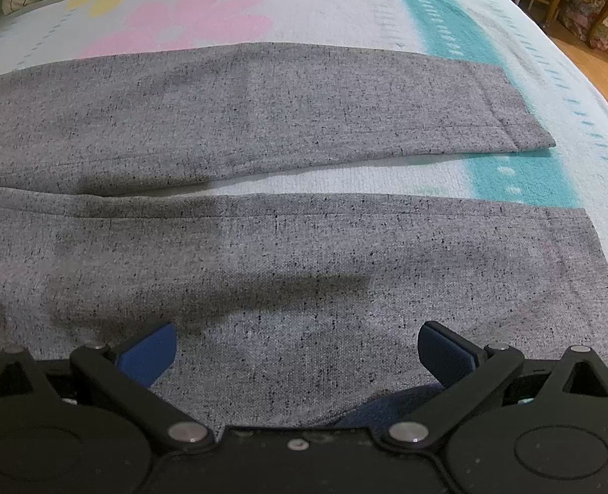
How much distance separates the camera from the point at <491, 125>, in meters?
Roughly 0.289m from the viewpoint.
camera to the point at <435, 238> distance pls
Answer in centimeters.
Roughly 22.5cm from the viewpoint.
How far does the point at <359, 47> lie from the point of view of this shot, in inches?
Maybe 13.7in.
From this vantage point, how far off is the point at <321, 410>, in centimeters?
17.5cm or so.
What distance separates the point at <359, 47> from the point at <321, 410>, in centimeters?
They're about 33.8cm apart.
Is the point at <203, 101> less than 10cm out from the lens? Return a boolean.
False
